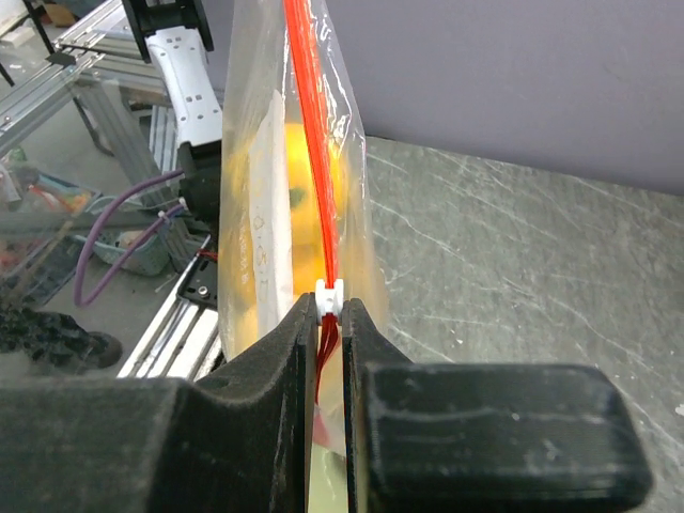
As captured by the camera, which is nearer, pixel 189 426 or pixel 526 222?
pixel 189 426

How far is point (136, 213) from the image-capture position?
107.7 centimetres

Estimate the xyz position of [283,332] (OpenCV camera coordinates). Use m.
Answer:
(-0.017, 0.020, 0.109)

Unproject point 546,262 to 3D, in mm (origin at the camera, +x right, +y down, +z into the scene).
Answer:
(243, 11, 516)

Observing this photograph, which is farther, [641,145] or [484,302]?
[641,145]

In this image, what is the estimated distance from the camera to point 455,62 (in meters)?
0.568

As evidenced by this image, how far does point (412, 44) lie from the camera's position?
567mm

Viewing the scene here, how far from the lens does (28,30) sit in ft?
8.145

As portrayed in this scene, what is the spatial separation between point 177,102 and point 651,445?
0.578m

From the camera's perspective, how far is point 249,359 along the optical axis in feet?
0.295

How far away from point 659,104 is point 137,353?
0.697 metres

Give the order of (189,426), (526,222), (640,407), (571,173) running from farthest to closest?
1. (571,173)
2. (526,222)
3. (640,407)
4. (189,426)

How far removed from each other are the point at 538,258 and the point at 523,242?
2.8 cm

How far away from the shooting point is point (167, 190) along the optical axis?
3.646 ft

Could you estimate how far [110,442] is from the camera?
1.33 inches

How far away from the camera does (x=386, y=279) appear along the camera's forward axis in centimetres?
49.9

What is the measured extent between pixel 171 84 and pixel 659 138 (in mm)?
626

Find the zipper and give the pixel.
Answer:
(310,128)
